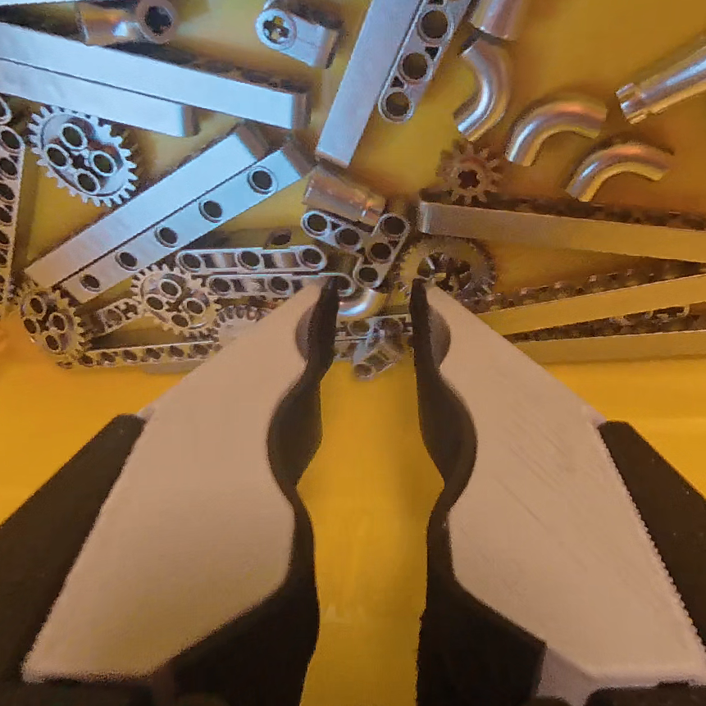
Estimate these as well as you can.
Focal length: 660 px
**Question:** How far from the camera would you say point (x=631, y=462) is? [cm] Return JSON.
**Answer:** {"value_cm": 8.7}

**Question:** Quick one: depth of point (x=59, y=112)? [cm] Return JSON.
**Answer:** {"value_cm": 14.9}

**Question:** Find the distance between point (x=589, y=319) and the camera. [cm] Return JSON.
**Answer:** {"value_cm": 15.4}

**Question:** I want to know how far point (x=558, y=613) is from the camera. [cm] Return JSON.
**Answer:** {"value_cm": 6.8}

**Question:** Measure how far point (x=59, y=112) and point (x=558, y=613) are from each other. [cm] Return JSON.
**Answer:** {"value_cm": 14.3}

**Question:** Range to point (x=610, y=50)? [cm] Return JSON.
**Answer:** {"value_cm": 12.1}

